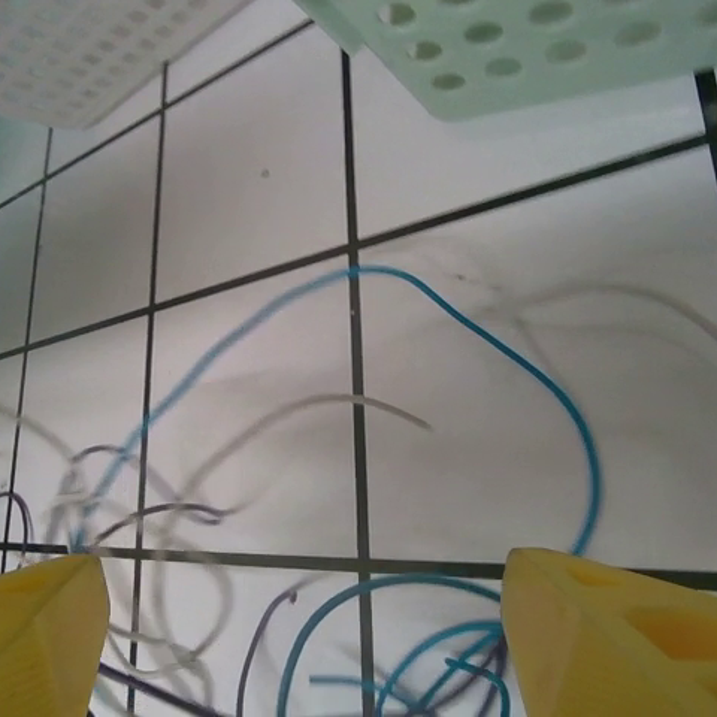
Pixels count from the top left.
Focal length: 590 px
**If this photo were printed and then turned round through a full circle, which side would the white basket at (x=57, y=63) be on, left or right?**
left

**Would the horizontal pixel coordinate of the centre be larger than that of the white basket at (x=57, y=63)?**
yes

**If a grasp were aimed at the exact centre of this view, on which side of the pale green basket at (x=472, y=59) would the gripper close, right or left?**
left

